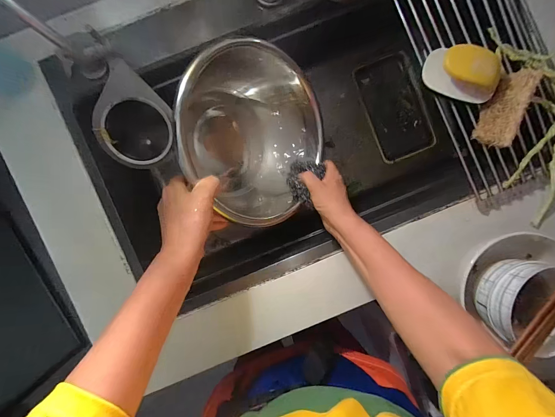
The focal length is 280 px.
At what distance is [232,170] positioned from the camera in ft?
1.808

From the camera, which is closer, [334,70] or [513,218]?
[513,218]

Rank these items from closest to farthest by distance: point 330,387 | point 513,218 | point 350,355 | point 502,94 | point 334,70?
1. point 330,387
2. point 502,94
3. point 513,218
4. point 350,355
5. point 334,70

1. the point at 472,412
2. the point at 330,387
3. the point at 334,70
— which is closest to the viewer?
the point at 472,412

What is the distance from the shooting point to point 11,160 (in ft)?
1.396

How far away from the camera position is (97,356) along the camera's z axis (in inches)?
8.81

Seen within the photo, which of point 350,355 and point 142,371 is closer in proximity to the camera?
point 142,371

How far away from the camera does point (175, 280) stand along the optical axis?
258 millimetres

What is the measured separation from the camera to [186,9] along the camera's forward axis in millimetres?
634

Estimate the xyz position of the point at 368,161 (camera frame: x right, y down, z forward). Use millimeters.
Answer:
(214, -110, 648)

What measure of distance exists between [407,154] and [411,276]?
0.397 meters

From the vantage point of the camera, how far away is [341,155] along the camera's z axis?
64.4 cm

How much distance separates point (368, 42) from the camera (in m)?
0.609

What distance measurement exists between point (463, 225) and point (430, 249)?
0.074 meters

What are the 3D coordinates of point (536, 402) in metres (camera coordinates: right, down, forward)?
(0.211, 0.158, 0.227)

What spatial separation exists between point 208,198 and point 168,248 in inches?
2.67

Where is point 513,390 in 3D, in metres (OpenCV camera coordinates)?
(0.202, 0.155, 0.237)

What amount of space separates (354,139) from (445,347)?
0.466m

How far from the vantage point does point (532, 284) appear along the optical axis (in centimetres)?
40.9

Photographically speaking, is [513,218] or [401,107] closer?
[513,218]

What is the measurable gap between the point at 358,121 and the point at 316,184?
0.299 meters

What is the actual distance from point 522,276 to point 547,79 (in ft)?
1.050

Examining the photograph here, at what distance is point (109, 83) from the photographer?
0.428 metres
